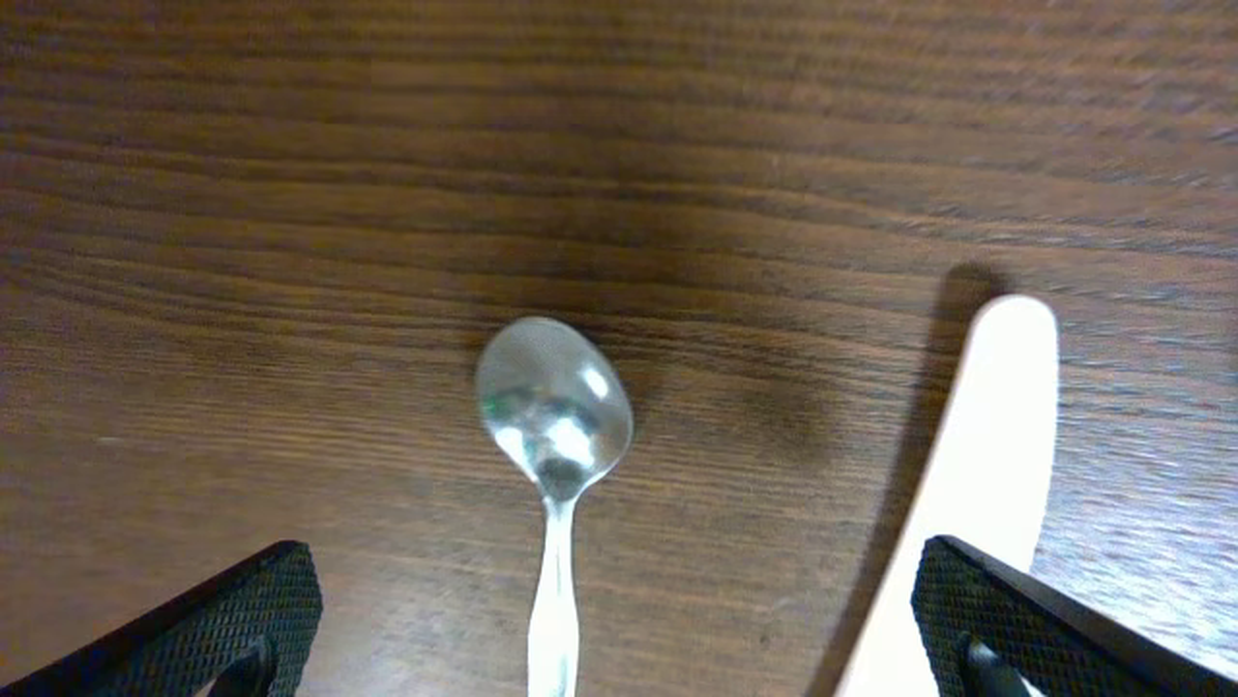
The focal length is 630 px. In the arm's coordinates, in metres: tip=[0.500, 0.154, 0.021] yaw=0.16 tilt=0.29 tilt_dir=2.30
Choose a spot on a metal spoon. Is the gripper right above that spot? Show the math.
Metal spoon: pixel (556, 409)
Where the gripper would land: (636, 500)
Gap right in the image: about -0.013 m
Gap up in the image: about 0.019 m
Image right, in the arm's axes = (cos(yaw), sin(yaw)) = (cos(0.16), sin(0.16)) = (0.987, 0.159)
Image up, in the arm's axes = (-sin(yaw), cos(yaw)) = (-0.159, 0.987)
Move = gap right * image right + gap up * image up = -0.013 * (0.987, 0.159) + 0.019 * (-0.159, 0.987) = (-0.016, 0.017) m
Target = tip + move = (0.500, 0.154) + (-0.016, 0.017) = (0.484, 0.171) m
Length of the move = sqrt((-0.016)^2 + 0.017^2) = 0.023 m
Lined up (within 0.02 m)? 0.023 >= 0.02, so no
